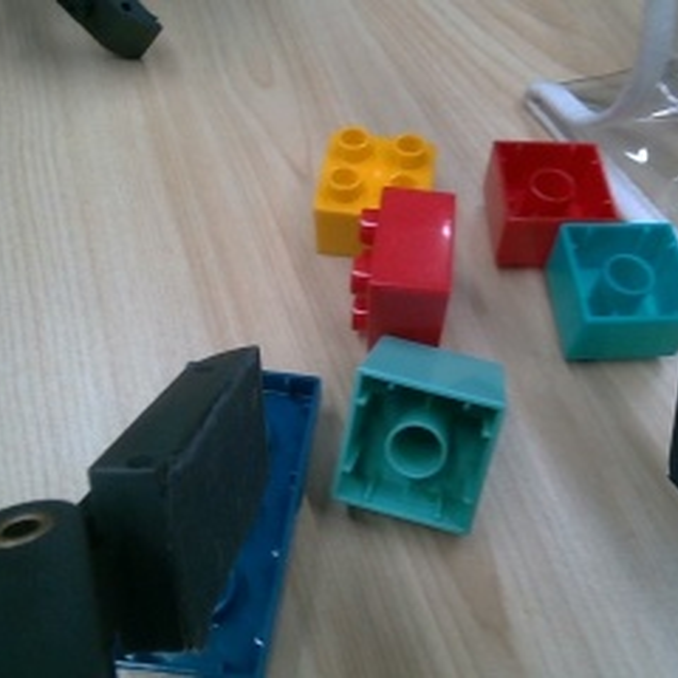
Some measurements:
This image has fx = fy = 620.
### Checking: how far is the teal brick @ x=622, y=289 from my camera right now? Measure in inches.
It's about 6.1 in away.

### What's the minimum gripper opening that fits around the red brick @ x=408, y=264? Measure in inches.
Somewhere near 0.9 in.

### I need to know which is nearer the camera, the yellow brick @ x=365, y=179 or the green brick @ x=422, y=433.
The green brick.

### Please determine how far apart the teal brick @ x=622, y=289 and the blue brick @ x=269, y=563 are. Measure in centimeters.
Best guess: 10.6 cm.

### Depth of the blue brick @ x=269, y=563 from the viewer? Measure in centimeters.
About 12.6 cm from the camera.

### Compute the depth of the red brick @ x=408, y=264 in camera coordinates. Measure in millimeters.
It's 143 mm away.

